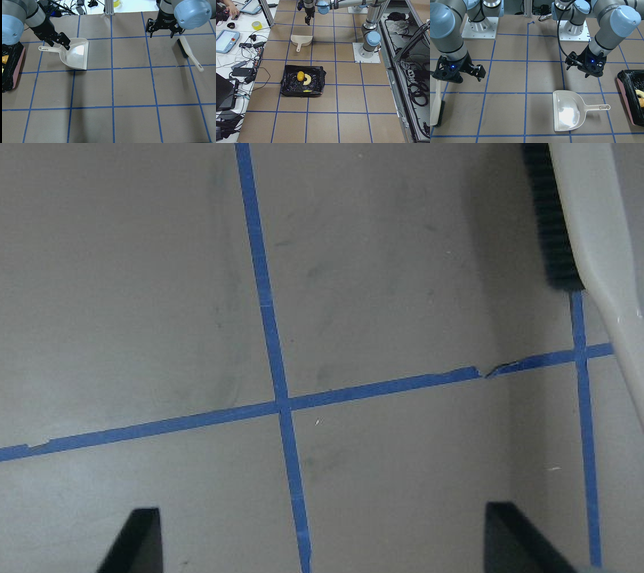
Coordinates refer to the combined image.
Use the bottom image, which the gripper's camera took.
Q: Looking at this frame, how far are the fingertips from the brush at (581, 199), in inches? Leave out the unit.
A: 11.8
